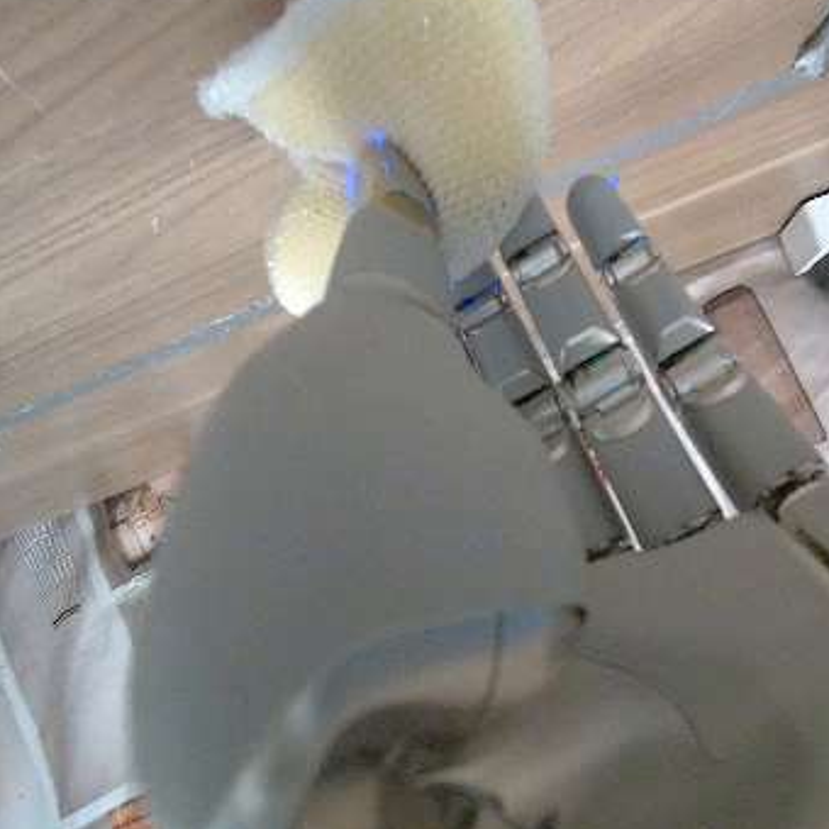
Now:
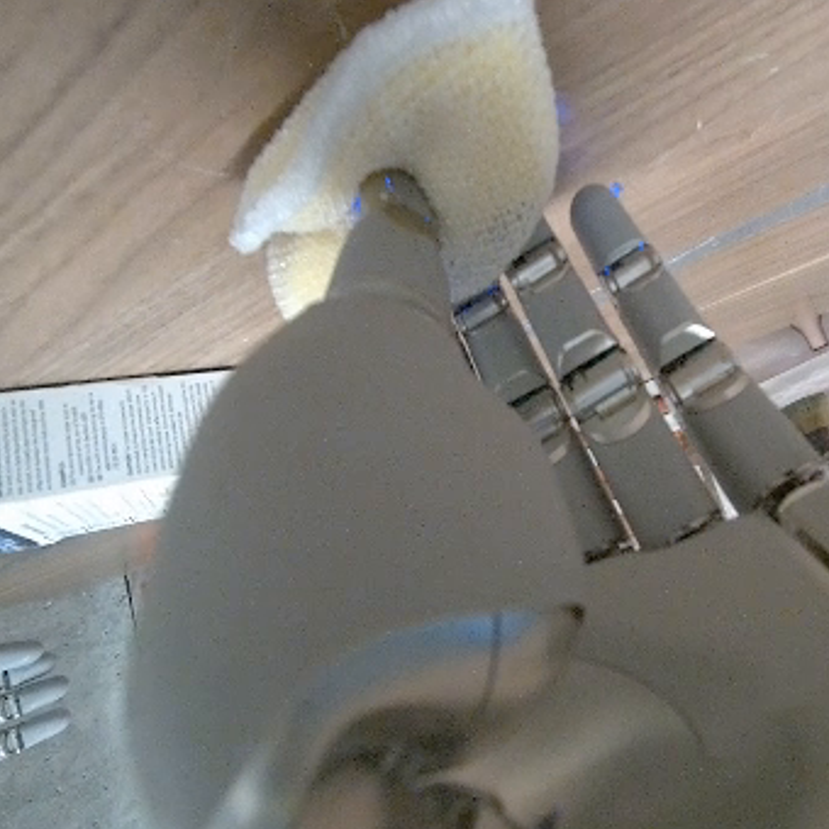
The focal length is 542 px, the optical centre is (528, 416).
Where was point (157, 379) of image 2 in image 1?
out of view
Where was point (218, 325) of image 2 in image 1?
out of view
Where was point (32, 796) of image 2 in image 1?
out of view
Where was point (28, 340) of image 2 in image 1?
out of view
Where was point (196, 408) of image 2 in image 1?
out of view
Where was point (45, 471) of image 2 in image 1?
out of view
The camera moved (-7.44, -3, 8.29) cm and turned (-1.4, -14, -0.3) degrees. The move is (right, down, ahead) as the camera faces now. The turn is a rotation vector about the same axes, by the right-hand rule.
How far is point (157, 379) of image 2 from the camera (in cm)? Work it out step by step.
Match in image 1: out of view, so can't triangulate
Estimated depth ≈ 20.9 cm
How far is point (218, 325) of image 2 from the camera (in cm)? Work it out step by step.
Match in image 1: out of view, so can't triangulate
Estimated depth ≈ 18.7 cm
